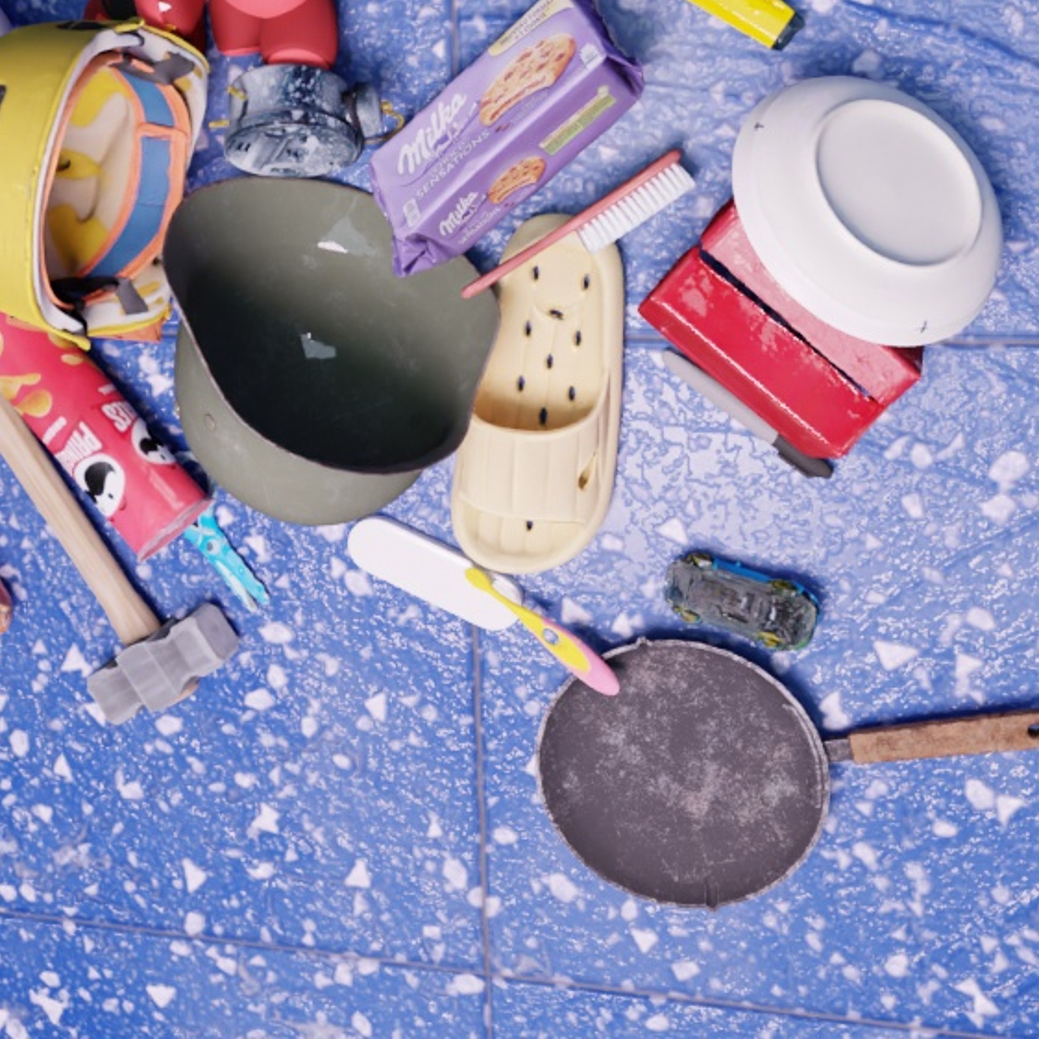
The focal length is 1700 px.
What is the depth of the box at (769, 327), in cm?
106.6
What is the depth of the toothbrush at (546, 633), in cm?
119.2
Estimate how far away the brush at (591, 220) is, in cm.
110.4
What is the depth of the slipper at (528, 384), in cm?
115.1
